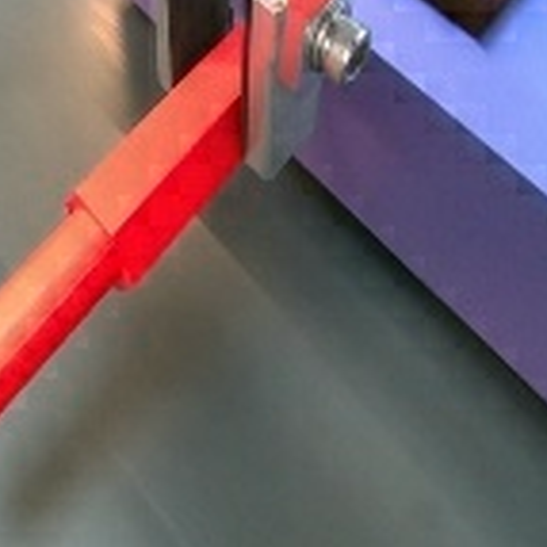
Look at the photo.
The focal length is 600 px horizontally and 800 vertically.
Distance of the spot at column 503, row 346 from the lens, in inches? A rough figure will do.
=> About 7 inches.
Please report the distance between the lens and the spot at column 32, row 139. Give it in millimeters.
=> About 199 millimeters.
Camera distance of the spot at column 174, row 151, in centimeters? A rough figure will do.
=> About 14 centimeters.
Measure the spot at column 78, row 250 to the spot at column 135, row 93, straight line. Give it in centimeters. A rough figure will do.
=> About 10 centimeters.
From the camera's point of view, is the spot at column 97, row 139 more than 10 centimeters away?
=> Yep.
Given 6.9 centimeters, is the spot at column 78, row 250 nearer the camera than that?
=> Nope.
